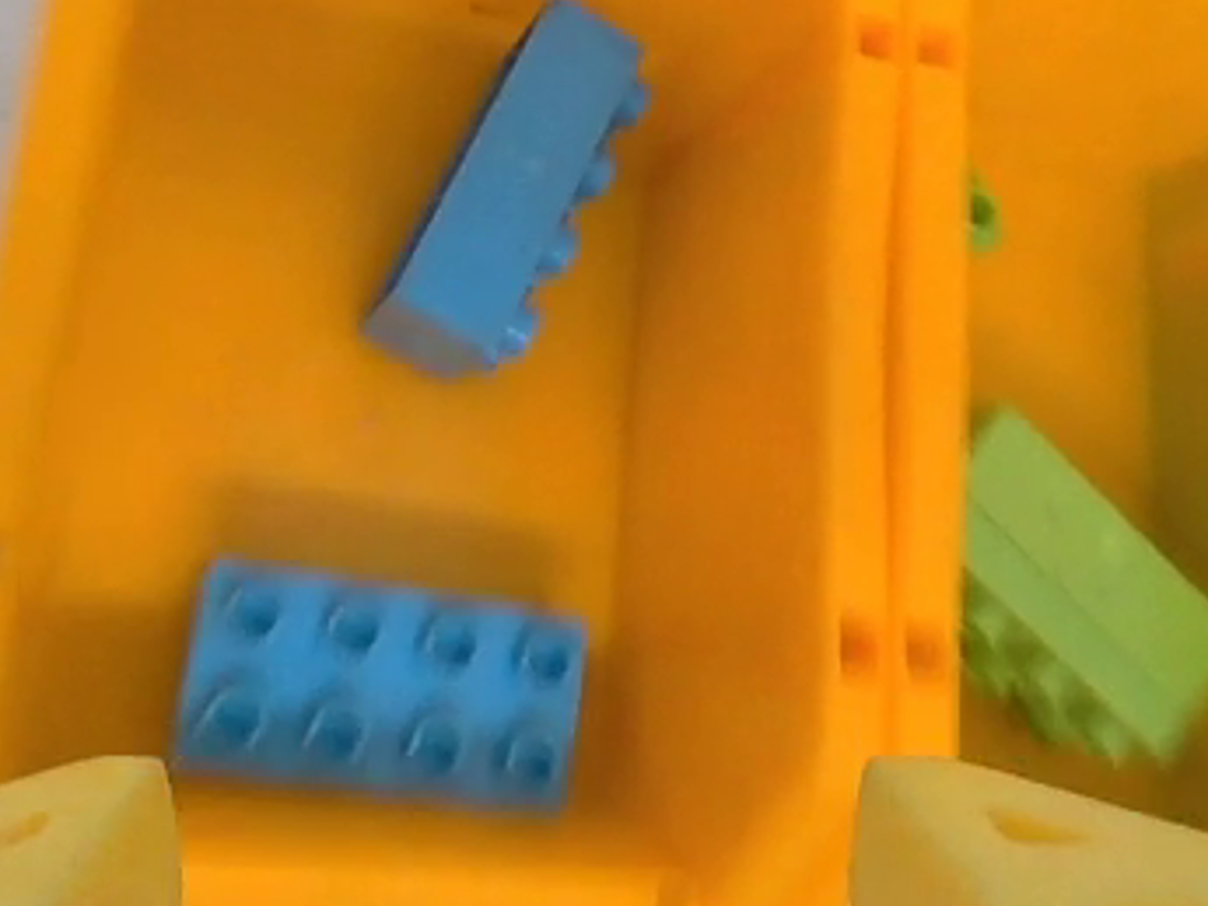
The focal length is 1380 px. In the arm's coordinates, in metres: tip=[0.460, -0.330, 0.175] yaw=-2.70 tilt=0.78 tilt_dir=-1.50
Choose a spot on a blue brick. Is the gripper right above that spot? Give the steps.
Blue brick: at (498, 236)
Spot straight below the gripper: (239, 749)
Gap right in the picture ≈ 0.037 m
Gap up in the picture ≈ 0.081 m
Picture right, in the arm's axes = (cos(yaw), sin(yaw)) = (cos(-2.70), sin(-2.70)) = (-0.904, -0.427)
Picture up, in the arm's axes = (-sin(yaw), cos(yaw)) = (0.427, -0.904)
Move = gap right × picture right + gap up × picture up = 0.037 × (-0.904, -0.427) + 0.081 × (0.427, -0.904) = (0.001, -0.089) m
Goal = tip + move = (0.460, -0.330) + (0.001, -0.089) = (0.461, -0.419) m
Length of the move = √(0.001² + (-0.089)²) = 0.089 m
Lined up (within 0.02 m)? 0.089 ≥ 0.02, so no
